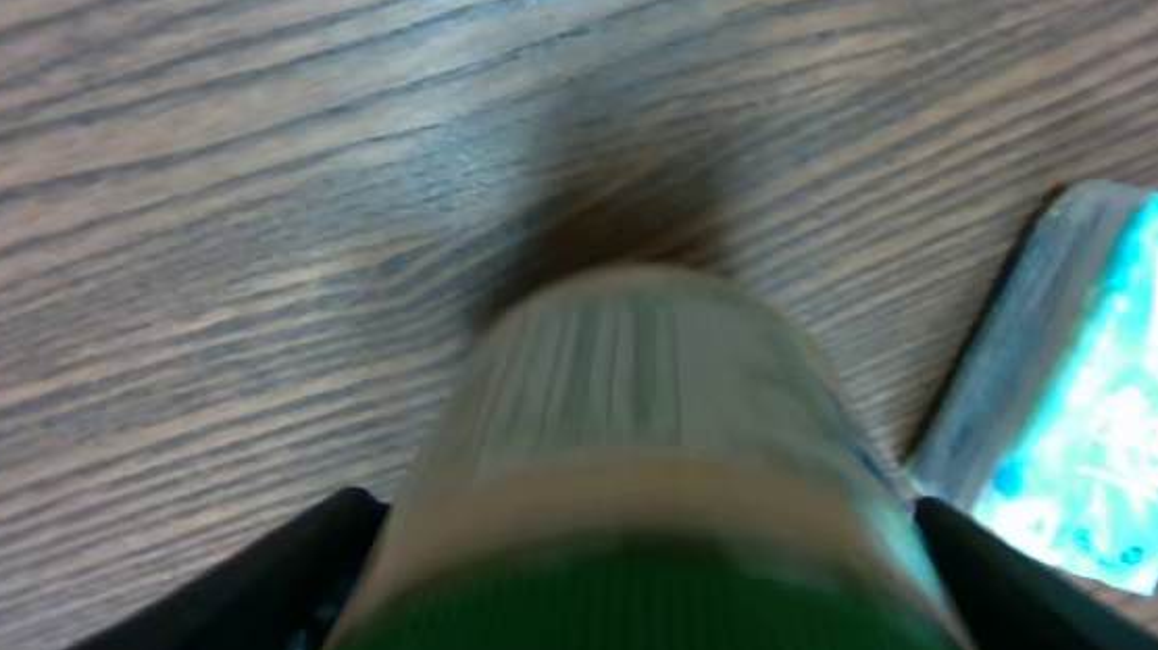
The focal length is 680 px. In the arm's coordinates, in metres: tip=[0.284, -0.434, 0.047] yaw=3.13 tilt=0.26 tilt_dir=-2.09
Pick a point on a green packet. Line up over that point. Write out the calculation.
Green packet: at (1123, 378)
Where the gripper would land: (608, 394)
Offset right in the picture ≈ 0.094 m
Offset up in the picture ≈ 0.011 m
Picture right, in the arm's axes = (cos(yaw), sin(yaw)) = (cos(3.13), sin(3.13)) = (-1.000, 0.012)
Picture up, in the arm's axes = (-sin(yaw), cos(yaw)) = (-0.012, -1.000)
Move = offset right × picture right + offset up × picture up = 0.094 × (-1.000, 0.012) + 0.011 × (-0.012, -1.000) = (-0.094, -0.010) m
Goal = tip + move = (0.284, -0.434) + (-0.094, -0.010) = (0.190, -0.444) m
Length of the move = √((-0.094)² + (-0.010)²) = 0.095 m
Lined up to begin with (within 0.02 m)? 0.095 ≥ 0.02, so no
